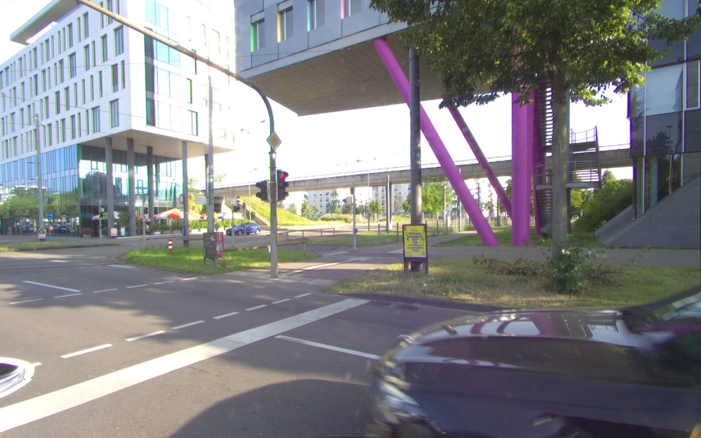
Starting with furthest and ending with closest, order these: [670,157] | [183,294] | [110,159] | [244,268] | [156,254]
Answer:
[110,159] > [670,157] > [156,254] > [244,268] > [183,294]

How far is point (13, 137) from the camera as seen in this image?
54.2m

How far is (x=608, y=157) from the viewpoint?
33.0 m

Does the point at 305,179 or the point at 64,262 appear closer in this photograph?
the point at 64,262

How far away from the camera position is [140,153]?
159 feet

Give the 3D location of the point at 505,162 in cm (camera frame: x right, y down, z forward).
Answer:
(1620, -638, 3765)

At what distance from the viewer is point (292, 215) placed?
7574cm

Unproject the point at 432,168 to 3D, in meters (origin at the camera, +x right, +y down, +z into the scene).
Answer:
(9.45, -6.38, 41.74)

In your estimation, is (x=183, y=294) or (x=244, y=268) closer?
(x=183, y=294)

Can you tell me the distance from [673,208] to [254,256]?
17392 mm

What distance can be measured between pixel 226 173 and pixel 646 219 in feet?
231

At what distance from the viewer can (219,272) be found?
36.9 feet

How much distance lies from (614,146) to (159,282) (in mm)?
38334

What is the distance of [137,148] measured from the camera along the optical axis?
150 ft

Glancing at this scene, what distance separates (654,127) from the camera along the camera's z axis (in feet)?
54.7

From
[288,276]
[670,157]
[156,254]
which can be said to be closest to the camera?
[288,276]

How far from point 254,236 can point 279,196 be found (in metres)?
29.6

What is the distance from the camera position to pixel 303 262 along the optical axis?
13697 mm

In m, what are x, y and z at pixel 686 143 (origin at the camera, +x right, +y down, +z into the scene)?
(15.05, -3.56, 16.08)

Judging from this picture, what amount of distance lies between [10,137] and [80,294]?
6718 centimetres

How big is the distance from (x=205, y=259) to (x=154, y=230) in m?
32.4

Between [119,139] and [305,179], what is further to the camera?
[305,179]

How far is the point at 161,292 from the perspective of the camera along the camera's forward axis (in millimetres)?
8177
